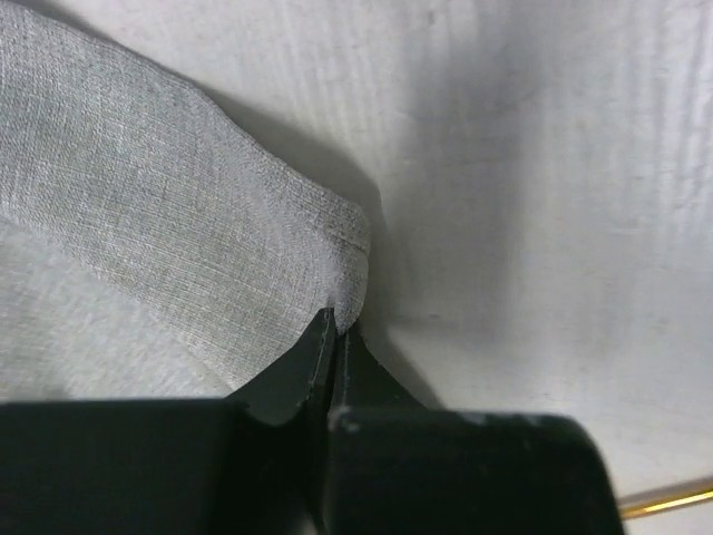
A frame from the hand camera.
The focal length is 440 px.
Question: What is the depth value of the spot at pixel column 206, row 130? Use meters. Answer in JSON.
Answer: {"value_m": 0.126}

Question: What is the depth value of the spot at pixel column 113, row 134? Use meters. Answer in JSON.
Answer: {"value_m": 0.133}

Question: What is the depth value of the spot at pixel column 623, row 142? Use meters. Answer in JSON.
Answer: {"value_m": 0.093}

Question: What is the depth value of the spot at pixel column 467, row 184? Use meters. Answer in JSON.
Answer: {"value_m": 0.112}

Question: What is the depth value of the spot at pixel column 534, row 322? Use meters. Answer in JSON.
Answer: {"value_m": 0.128}

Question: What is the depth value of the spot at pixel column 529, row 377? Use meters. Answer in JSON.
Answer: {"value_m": 0.140}

